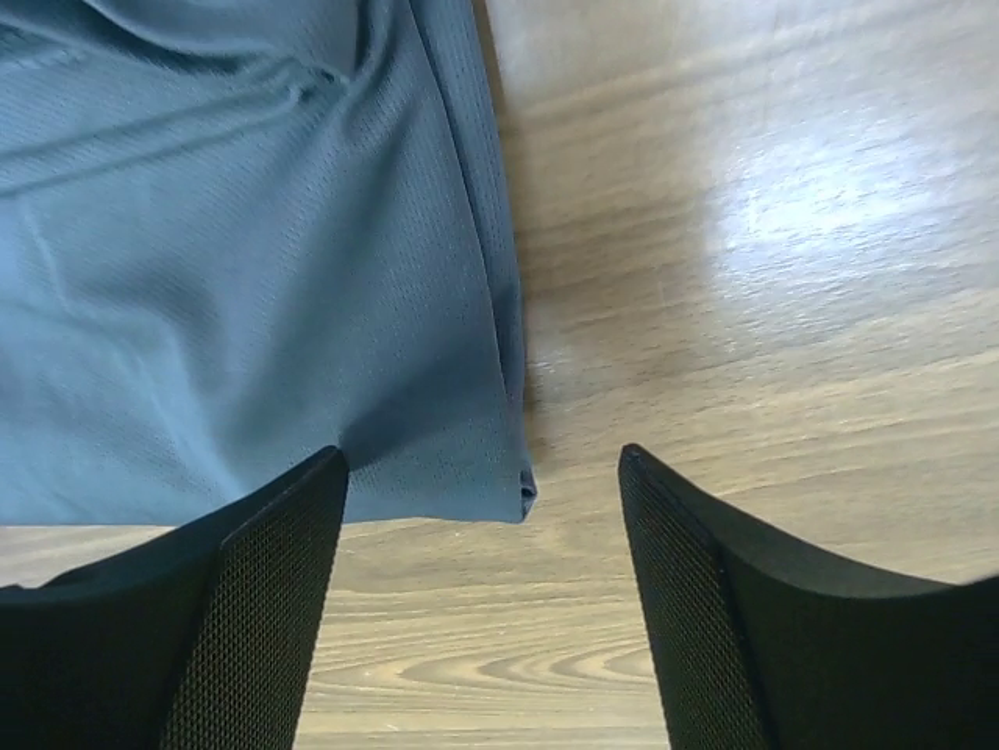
**Question:** Question for the scene: gripper goes 60 mm ahead in its facing direction — is the grey cloth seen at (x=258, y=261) still beyond it? Answer in JSON.
**Answer:** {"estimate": false}

**Question:** Is the gripper currently to the right of the grey cloth, so that it must move left? Answer in JSON.
**Answer:** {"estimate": true}

